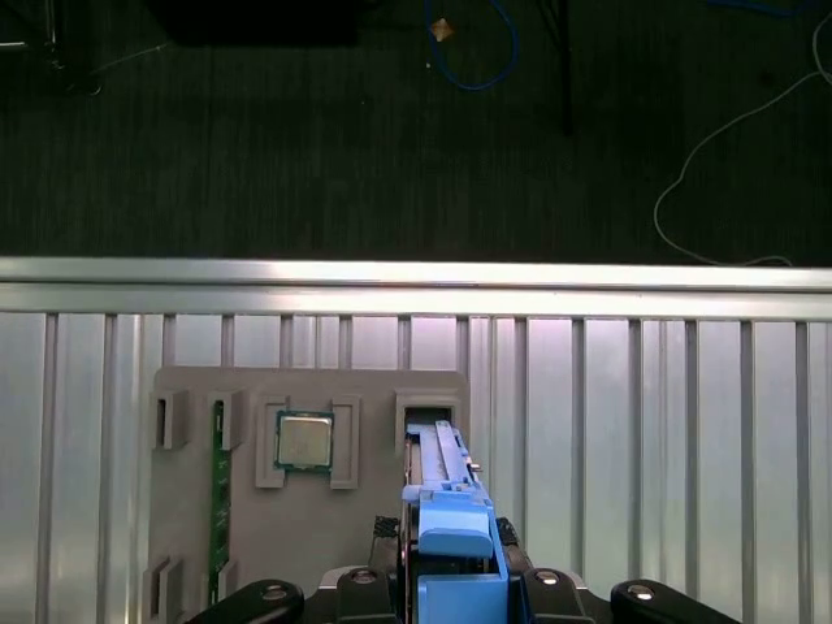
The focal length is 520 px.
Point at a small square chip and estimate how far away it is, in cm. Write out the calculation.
Pixel: (304, 432)
Opposite edges: (275, 439), (332, 442)
Size in the image = √((332 - 275)² + (442 - 439)²) = 57 px
Actual size ≈ 3.6 cm
Distance = focal length × actual size / size in the image = 520 × 3.6 / 57 = 32.8 cm
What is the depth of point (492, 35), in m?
1.196
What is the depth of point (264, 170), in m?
1.161
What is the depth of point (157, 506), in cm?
33.3
